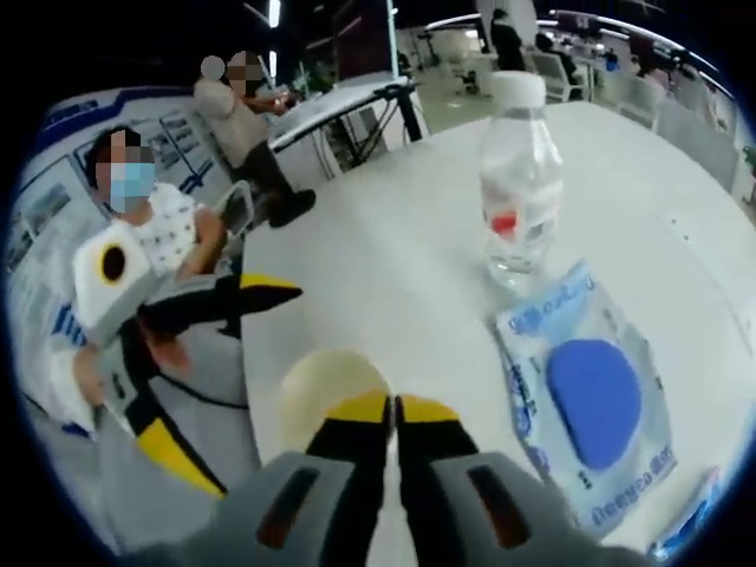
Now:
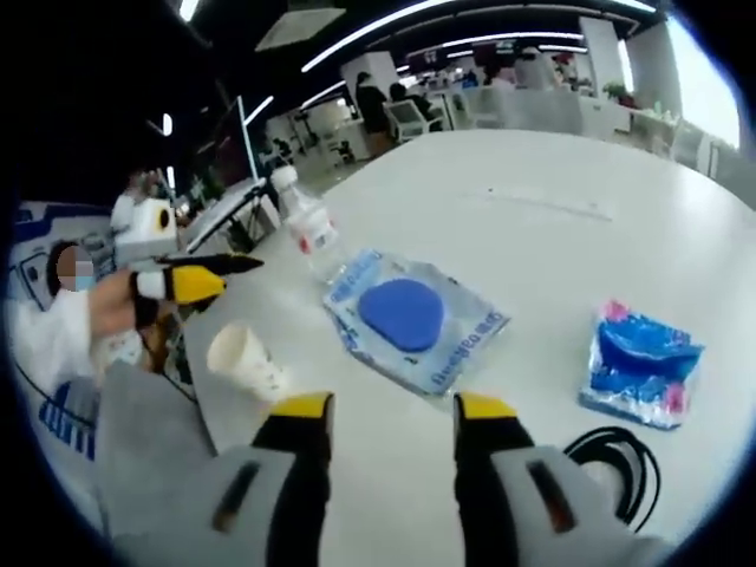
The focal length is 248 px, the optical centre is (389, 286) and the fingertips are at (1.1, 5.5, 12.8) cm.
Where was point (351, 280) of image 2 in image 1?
[547, 308]
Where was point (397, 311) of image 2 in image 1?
[597, 398]
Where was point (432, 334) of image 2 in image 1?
[618, 453]
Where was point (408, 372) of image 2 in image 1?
[575, 497]
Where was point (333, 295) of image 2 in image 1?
[514, 320]
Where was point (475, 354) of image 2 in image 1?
[638, 502]
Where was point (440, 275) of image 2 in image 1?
[651, 369]
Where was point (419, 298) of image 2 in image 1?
[624, 390]
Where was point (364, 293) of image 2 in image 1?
[562, 343]
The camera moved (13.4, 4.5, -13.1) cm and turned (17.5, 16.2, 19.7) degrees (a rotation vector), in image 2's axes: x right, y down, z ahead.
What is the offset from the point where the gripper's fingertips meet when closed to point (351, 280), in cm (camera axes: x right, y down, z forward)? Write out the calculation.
In image 1: (547, 308)
Lens distortion: too large to triangulate
Depth ≈ 32.3 cm
Right of the camera = (x − centre x) × depth ÷ focal length = (351 − 389) × 32.3 ÷ 248 = -4.9 cm
Down from the camera = (y − centre y) × depth ÷ focal length = (280 − 286) × 32.3 ÷ 248 = -0.8 cm
From the fingertips = (right, down, depth) − fingertips = (-4.9, -0.8, 32.3) − (1.1, 5.5, 12.8) = (-6.0, -6.3, 19.5) cm
Between the fingers? no
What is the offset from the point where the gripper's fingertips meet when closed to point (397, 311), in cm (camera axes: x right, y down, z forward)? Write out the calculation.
In image 1: (597, 398)
Lens distortion: too large to triangulate
Depth ≈ 26.7 cm
Right of the camera = (x − centre x) × depth ÷ focal length = (397 − 389) × 26.7 ÷ 248 = 0.9 cm
Down from the camera = (y − centre y) × depth ÷ focal length = (311 − 286) × 26.7 ÷ 248 = 2.7 cm
From the fingertips = (right, down, depth) − fingertips = (0.9, 2.7, 26.7) − (1.1, 5.5, 12.8) = (-0.2, -2.8, 13.9) cm
Between the fingers? no
